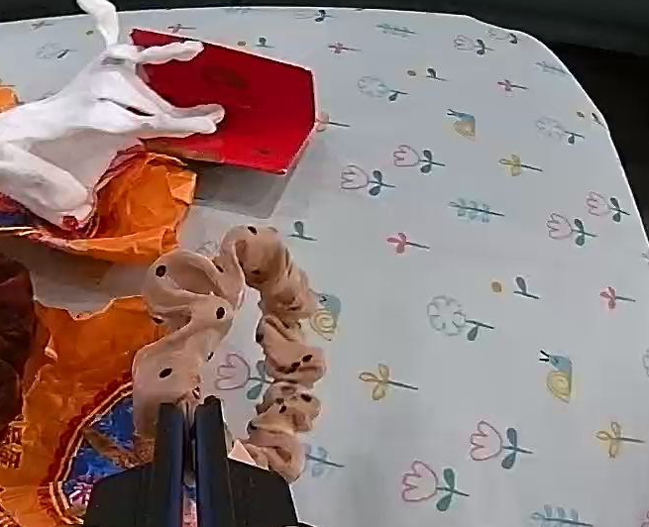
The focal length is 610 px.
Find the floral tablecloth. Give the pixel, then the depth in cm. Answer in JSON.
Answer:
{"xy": [486, 221], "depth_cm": 26.9}

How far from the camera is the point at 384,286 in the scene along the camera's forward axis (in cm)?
24.8

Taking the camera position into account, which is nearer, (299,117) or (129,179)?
(129,179)

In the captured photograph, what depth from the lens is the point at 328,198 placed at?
27.2cm

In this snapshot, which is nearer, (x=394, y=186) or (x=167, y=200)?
(x=167, y=200)

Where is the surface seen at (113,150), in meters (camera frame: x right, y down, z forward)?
(-0.086, -0.047, 0.240)

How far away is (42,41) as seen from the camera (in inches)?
13.42

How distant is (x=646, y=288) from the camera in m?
0.25

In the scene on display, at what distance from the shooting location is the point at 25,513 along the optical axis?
0.17 m

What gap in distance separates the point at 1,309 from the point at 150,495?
0.13m

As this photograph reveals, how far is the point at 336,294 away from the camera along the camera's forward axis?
245 mm

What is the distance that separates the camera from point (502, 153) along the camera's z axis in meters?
0.29

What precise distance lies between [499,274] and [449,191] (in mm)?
47

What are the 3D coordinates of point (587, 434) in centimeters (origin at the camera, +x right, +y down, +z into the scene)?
(10.3, 6.3, 21.5)

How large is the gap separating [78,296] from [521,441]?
0.18m

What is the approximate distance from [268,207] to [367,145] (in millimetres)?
61

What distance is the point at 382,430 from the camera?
21.4 cm

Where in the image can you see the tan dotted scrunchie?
(239, 330)

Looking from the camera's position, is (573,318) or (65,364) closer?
(65,364)
